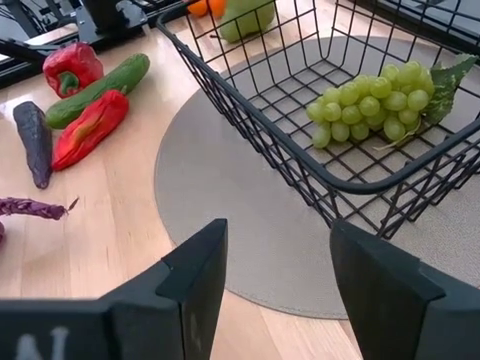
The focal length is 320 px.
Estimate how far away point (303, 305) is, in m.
0.221
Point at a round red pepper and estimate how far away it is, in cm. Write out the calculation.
Pixel: (73, 66)
Edges: (47, 81), (95, 57)
Size in pixels = sqrt((95 - 47)**2 + (81 - 57)**2) = 54 px
Actual size ~ 7.5 cm
Depth = focal length * actual size / size in pixels = 320 * 7.5 / 54 = 44.4 cm
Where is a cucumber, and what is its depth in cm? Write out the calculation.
Pixel: (126, 75)
Edges: (48, 125), (149, 61)
Size in pixels = sqrt((149 - 48)**2 + (125 - 61)**2) = 120 px
Actual size ~ 16.1 cm
Depth = focal length * actual size / size in pixels = 320 * 16.1 / 120 = 42.9 cm
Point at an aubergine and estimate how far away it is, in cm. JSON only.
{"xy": [35, 133], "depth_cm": 39.6}
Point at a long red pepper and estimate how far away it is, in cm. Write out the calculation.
Pixel: (102, 116)
Edges: (52, 165), (123, 95)
Size in pixels = sqrt((123 - 52)**2 + (165 - 95)**2) = 100 px
Actual size ~ 12.0 cm
Depth = focal length * actual size / size in pixels = 320 * 12.0 / 100 = 38.4 cm
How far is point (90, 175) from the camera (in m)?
0.361
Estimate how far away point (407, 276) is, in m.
0.066
